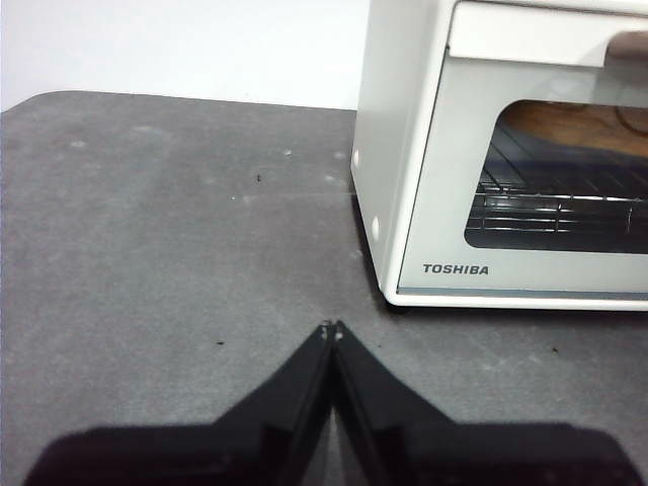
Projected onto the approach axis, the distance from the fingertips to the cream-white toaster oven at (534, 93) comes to 12.8 centimeters.
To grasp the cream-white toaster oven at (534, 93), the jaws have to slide right.
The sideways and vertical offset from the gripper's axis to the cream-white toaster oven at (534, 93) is 9.6 centimeters right and 6.1 centimeters up.
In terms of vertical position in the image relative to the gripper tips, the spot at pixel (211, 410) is further down.
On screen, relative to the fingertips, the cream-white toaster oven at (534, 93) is higher.
